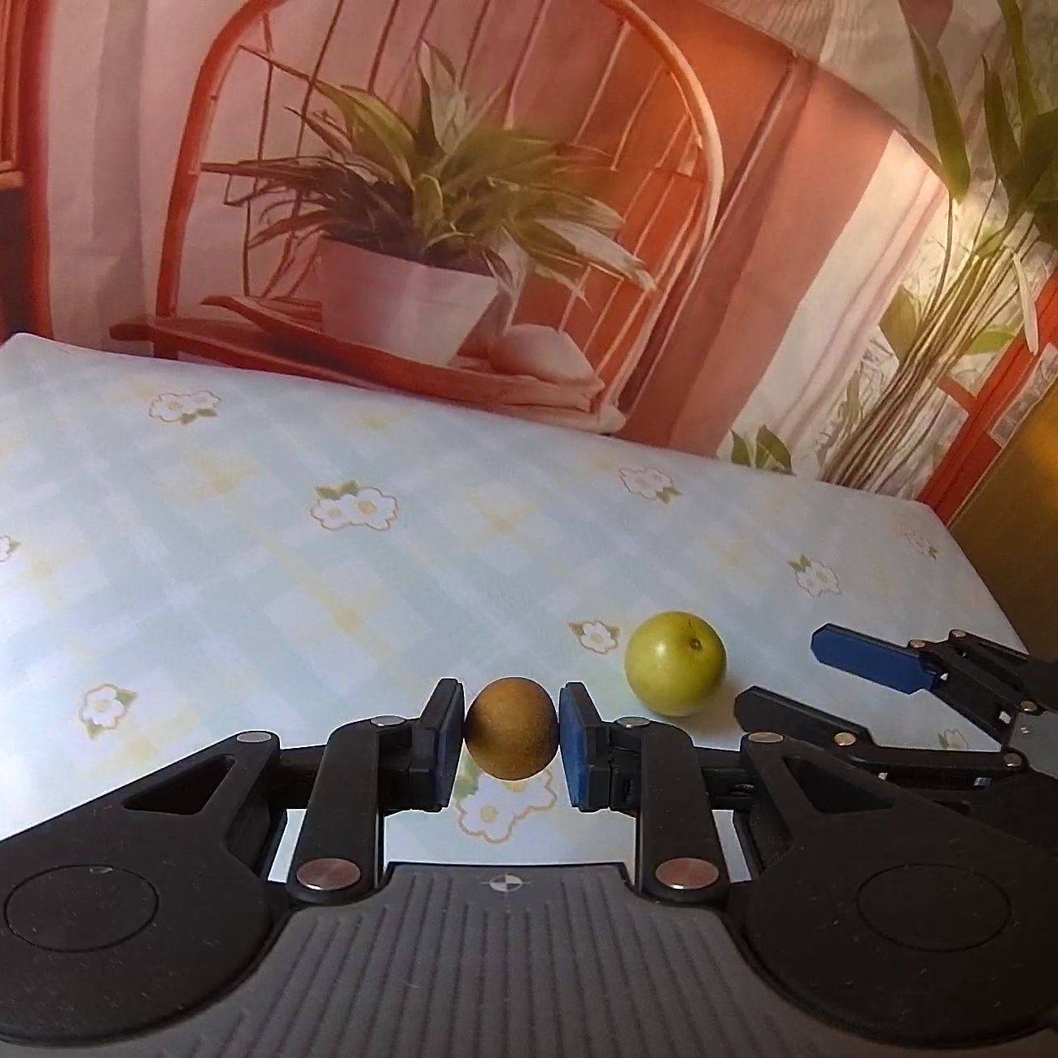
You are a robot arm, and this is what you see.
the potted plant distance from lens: 391 millimetres.
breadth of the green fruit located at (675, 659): 45 millimetres.
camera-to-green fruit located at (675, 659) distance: 253 millimetres.
